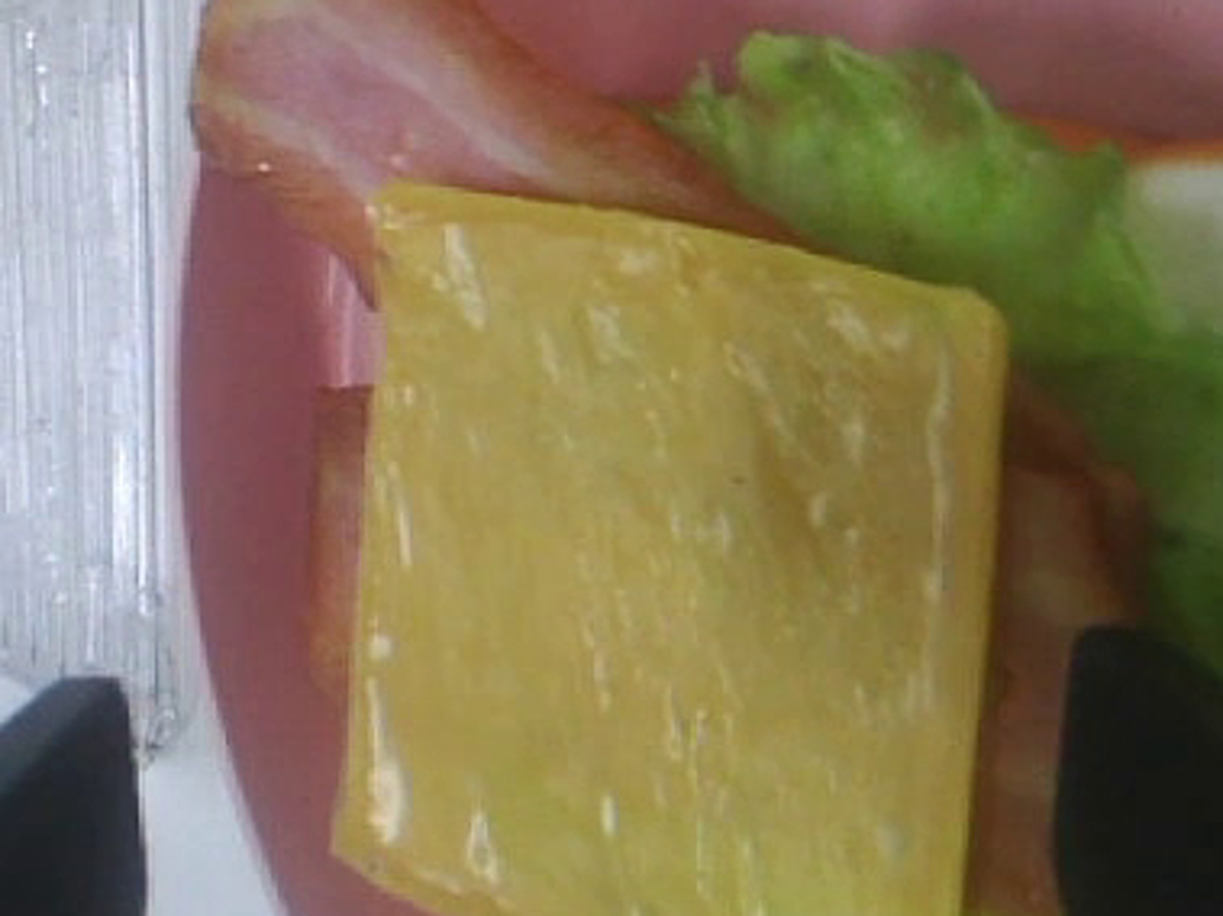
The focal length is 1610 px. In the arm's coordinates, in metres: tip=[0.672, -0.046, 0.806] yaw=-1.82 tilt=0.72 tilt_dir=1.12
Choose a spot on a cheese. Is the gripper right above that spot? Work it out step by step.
Cheese: at (650, 640)
Going straight down, the gripper lands at: (832, 618)
Offset right in the picture: about -0.021 m
Offset up in the picture: about -0.008 m
Picture right, in the arm's axes = (cos(yaw), sin(yaw)) = (cos(-1.82), sin(-1.82)) = (-0.247, -0.969)
Picture up, in the arm's axes = (-sin(yaw), cos(yaw)) = (0.969, -0.247)
Move = offset right * picture right + offset up * picture up = -0.021 * (-0.247, -0.969) + (-0.008) * (0.969, -0.247) = (-0.003, 0.022) m
Target = tip + move = (0.672, -0.046) + (-0.003, 0.022) = (0.669, -0.024) m
Distance to move = sqrt((-0.003)^2 + 0.022^2) = 0.022 m
Lined up (within 0.02 m)? 0.022 >= 0.02, so no
